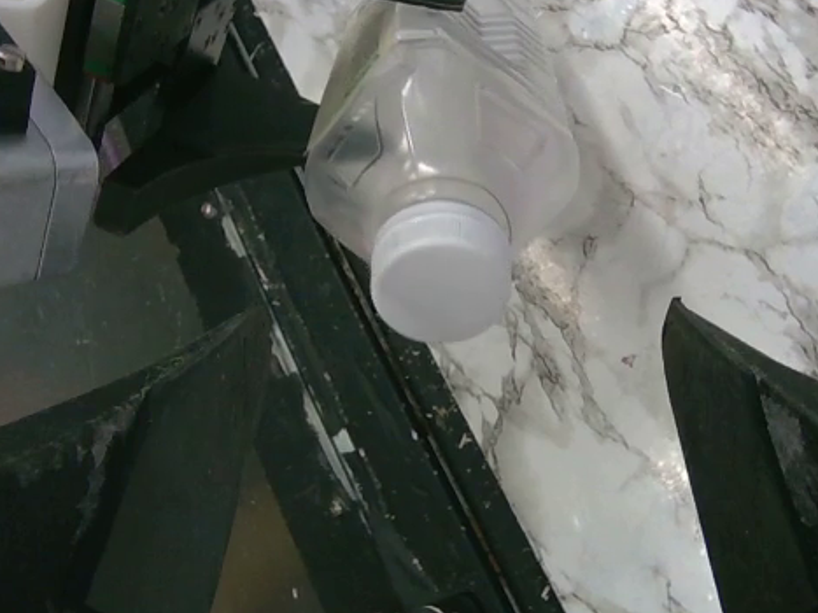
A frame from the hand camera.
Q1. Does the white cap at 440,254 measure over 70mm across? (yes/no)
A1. No.

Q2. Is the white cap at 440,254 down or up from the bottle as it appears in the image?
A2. Down.

